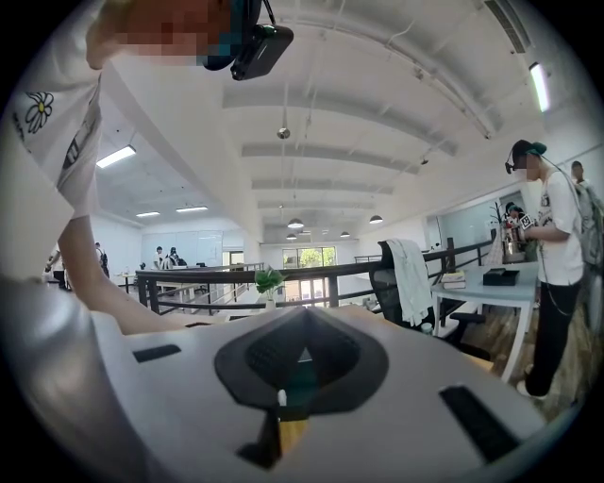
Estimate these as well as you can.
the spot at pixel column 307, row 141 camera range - 2.85 metres.
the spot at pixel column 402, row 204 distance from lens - 4.68 metres.
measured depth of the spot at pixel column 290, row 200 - 5.55 metres.
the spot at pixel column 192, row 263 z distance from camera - 4.70 metres.
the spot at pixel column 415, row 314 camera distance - 0.67 metres.
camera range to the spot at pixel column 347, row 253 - 6.59 metres.
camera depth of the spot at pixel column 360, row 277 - 6.25 metres.
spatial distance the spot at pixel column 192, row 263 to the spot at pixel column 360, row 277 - 7.24 metres.
